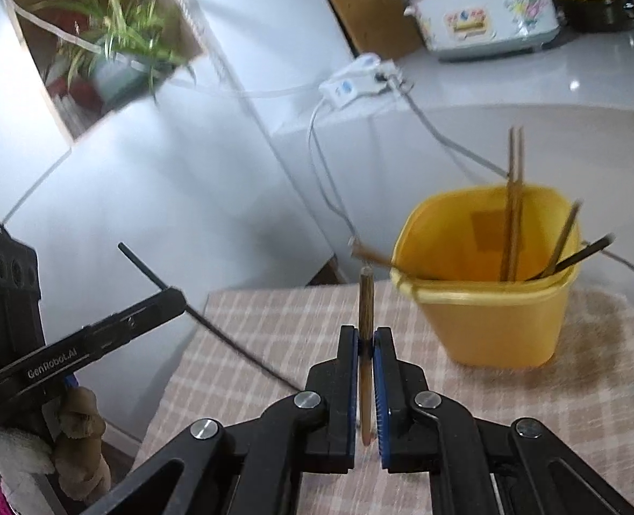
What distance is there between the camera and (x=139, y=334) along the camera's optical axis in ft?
0.580

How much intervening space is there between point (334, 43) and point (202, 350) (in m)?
0.693

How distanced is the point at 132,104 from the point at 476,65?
55.7 cm

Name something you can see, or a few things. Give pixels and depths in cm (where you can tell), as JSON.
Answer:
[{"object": "white counter", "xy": [545, 90], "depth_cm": 25.1}, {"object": "potted plant", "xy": [125, 36], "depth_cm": 28.0}, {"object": "power strip", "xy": [357, 81], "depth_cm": 48.2}, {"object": "flowered rice cooker", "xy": [486, 12], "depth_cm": 34.0}, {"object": "bucket", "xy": [497, 326], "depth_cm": 21.2}, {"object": "brown chopstick", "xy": [365, 305]}]

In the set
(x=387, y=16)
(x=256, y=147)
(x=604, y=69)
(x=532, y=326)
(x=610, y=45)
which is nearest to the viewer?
(x=532, y=326)

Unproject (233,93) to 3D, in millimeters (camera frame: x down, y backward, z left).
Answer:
(-300, -546, 162)

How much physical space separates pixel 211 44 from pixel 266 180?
0.952 feet

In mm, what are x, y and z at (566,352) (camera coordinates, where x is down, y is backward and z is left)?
(95, -238, -232)

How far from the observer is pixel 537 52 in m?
0.366

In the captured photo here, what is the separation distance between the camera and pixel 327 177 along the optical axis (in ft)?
1.902

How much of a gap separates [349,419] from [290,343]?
37.3cm

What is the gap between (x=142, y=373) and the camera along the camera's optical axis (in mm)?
541

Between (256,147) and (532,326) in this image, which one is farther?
(256,147)

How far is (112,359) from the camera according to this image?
0.500 metres

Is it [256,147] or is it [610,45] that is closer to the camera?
[610,45]

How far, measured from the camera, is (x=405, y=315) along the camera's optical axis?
37.9cm

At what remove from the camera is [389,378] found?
0.088 metres

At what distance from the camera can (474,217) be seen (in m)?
0.278
